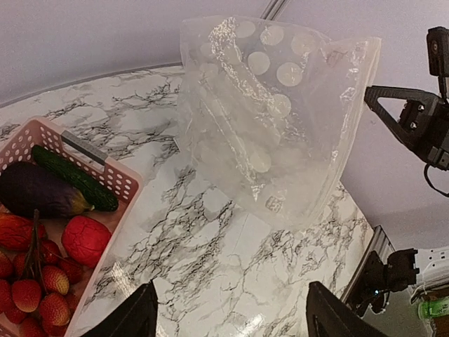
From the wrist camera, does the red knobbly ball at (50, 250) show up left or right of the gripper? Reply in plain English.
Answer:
With the gripper as reference, the red knobbly ball at (50, 250) sits to the left.
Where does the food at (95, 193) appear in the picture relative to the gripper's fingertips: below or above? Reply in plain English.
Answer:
In the picture, the food at (95, 193) is above the gripper's fingertips.
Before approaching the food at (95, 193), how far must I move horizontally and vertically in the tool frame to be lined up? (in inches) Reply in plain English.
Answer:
In the end effector's frame, pointing the fingers straight at the food at (95, 193) calls for a shift of 7.4 inches left and 2.5 inches down.
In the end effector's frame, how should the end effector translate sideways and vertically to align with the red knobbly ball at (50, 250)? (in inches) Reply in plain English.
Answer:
The alignment correction needed for the red knobbly ball at (50, 250) in the end effector's frame is 8.7 inches left and 3.7 inches down.
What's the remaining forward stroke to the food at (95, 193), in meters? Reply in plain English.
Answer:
The food at (95, 193) lies ahead of the gripper tips, along the gripper axis, by 0.195 meters.
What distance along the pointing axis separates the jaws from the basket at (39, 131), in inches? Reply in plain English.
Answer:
The along-axis distance from the fingertips to the basket at (39, 131) works out to 8.3 inches.
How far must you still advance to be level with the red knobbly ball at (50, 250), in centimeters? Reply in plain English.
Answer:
The forward offset of the red knobbly ball at (50, 250) from the gripper's fingertips along the tool axis is 10.1 centimeters.
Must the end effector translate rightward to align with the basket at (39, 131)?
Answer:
No.
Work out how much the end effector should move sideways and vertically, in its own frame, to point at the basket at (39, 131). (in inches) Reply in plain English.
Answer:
The sideways and vertical offset from the gripper's axis to the basket at (39, 131) is 11.3 inches left and 1.2 inches up.
